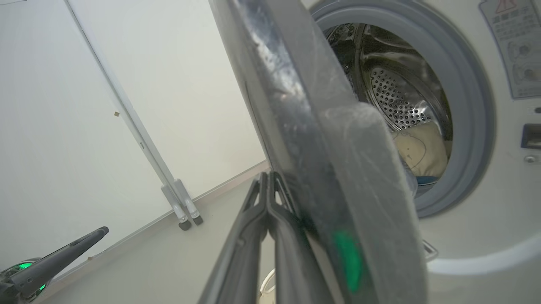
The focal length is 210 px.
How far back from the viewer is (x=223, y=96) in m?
1.267

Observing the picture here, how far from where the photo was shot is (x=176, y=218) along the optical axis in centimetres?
111.3

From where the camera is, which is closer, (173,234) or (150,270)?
(150,270)

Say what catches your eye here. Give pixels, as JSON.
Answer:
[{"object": "door", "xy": [296, 106]}]

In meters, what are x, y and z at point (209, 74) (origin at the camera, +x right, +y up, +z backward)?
(-0.323, 0.422, -1.162)

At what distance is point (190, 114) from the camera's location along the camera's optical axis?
117.0 cm

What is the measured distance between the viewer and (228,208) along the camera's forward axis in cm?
105.5

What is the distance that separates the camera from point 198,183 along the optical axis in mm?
1285

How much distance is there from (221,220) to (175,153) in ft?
1.574

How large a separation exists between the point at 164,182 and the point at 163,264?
0.463m

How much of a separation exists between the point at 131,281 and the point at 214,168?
2.274ft

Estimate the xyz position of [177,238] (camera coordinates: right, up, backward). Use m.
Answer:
(-0.414, -0.410, -0.953)

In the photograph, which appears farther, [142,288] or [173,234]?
[173,234]

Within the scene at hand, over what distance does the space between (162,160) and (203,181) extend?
27.7cm

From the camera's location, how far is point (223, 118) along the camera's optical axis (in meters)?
1.300

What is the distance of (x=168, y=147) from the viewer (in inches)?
44.91

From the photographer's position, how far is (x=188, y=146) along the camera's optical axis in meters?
1.215
